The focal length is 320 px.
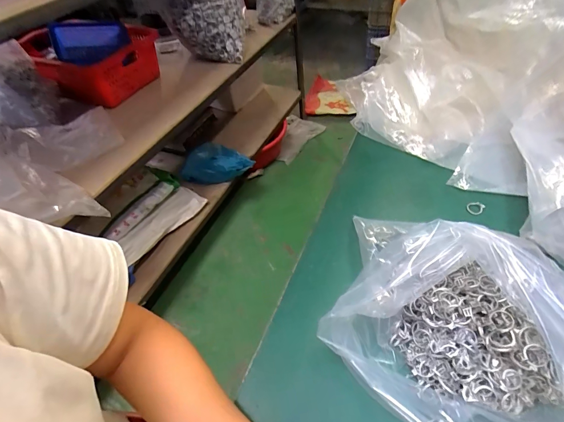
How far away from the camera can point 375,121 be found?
0.610m

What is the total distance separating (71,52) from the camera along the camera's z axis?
1.174 meters

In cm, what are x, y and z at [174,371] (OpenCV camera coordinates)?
(-10.4, 15.6, 30.9)

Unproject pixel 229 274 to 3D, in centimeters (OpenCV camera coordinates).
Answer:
(-21.4, 25.9, 130.7)

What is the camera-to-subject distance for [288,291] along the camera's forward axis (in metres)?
0.425

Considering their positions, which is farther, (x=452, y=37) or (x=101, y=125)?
(x=101, y=125)

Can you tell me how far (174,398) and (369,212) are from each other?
0.362 meters

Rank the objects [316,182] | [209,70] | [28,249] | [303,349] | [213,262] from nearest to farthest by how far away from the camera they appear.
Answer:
[28,249] < [303,349] < [209,70] < [213,262] < [316,182]

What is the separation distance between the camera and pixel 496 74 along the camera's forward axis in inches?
20.28

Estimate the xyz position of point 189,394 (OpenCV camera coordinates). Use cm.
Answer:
(-8.6, 17.2, 29.8)

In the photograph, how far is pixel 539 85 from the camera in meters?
0.515

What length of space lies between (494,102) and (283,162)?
116.2cm

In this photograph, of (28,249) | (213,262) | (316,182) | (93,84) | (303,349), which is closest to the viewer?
(28,249)

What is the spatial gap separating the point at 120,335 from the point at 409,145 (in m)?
0.530

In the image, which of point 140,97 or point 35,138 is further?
point 140,97

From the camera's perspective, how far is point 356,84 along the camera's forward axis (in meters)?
0.654

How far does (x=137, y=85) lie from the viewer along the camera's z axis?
111.9cm

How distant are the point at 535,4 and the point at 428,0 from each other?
0.588 feet

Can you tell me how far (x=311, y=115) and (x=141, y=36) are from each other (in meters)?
0.953

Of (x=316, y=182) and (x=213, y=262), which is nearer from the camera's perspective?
(x=213, y=262)

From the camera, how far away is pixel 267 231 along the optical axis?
4.902ft

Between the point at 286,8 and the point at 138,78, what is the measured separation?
62.2 centimetres

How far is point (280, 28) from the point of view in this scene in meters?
1.281
